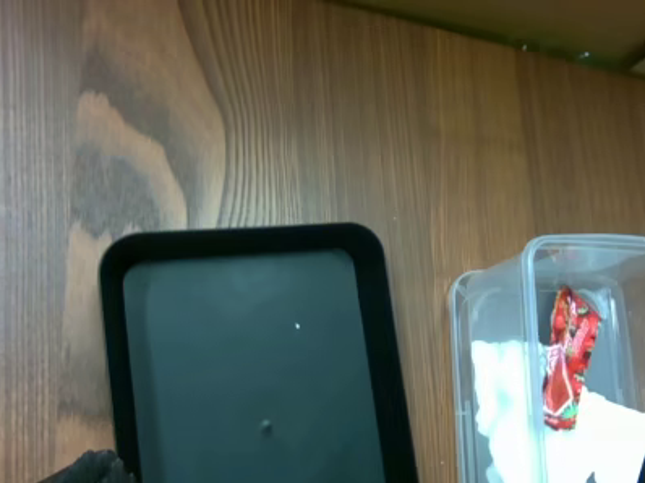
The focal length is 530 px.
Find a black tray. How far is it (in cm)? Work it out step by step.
Position in the image: (260, 396)
Edge pixels: (116, 424), (404, 395)
Span in pixels = √((404 - 116)² + (424 - 395)²) = 289 px
Actual span ≈ 19.9 cm
Depth = focal length · actual span / span in pixels = 530 · 19.9 / 289 = 36.5 cm
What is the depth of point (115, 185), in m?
0.360
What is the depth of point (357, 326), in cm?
40.9
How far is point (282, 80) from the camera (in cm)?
41.8
